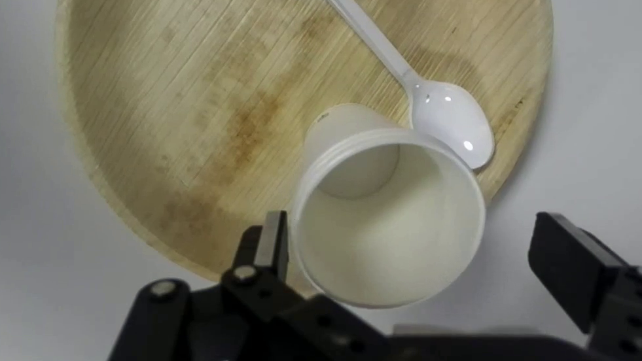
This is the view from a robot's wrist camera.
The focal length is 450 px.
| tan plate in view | YES |
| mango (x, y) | not in frame |
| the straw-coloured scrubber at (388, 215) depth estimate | straw-coloured scrubber not found |
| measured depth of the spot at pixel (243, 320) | 109 millimetres |
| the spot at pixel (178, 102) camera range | 249 millimetres |
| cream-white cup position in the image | (391, 225) |
